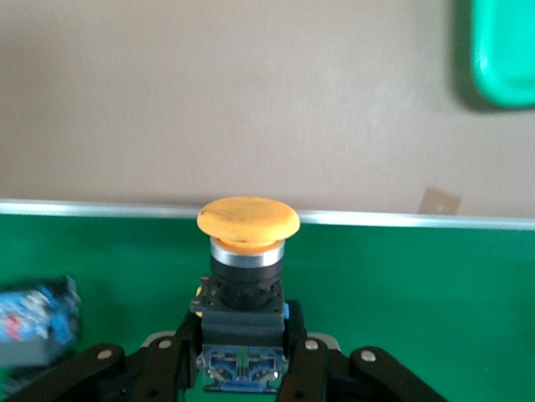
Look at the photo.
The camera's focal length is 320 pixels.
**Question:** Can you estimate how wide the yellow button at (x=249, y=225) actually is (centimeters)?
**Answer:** approx. 3.7 centimetres

